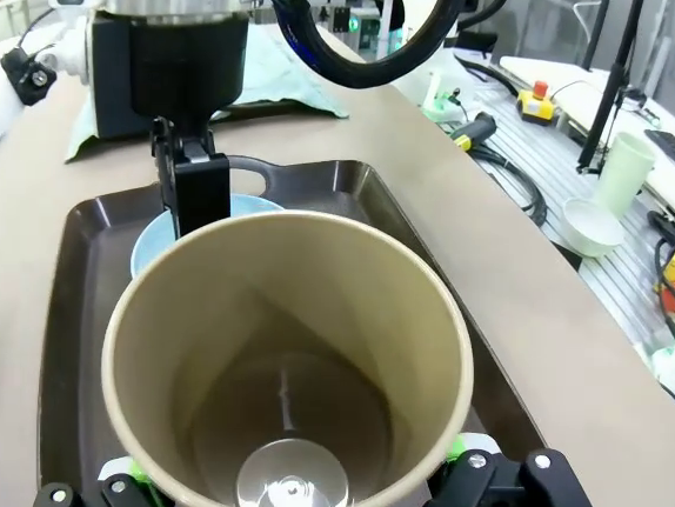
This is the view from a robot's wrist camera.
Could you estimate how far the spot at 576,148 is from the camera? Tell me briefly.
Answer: Looks like 34.0 inches.
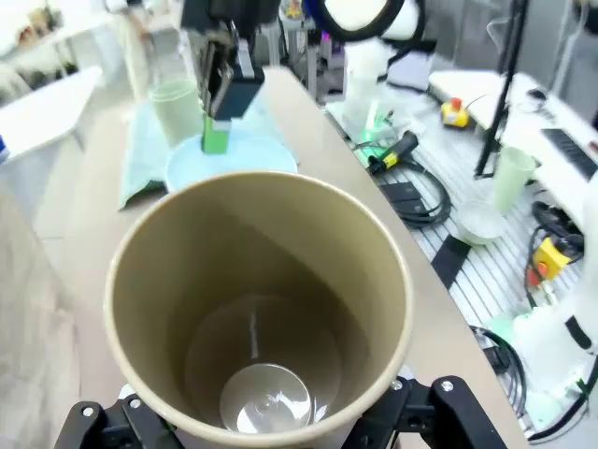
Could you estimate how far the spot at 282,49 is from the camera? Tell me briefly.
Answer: Looks like 87.0 inches.
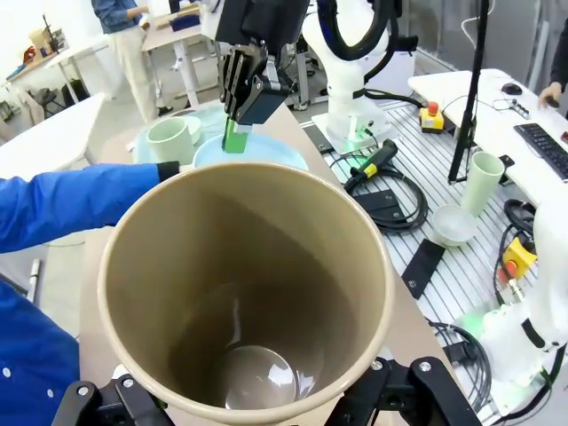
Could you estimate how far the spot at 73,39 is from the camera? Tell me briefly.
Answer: Looks like 105.1 inches.
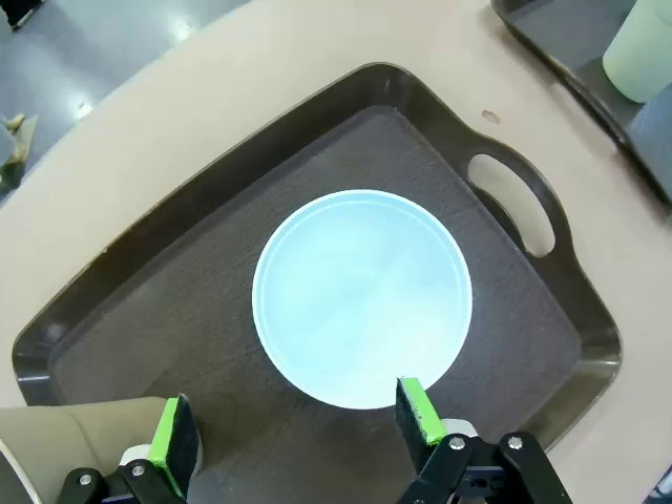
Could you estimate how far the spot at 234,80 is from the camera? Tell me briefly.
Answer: Looks like 11.3 inches.
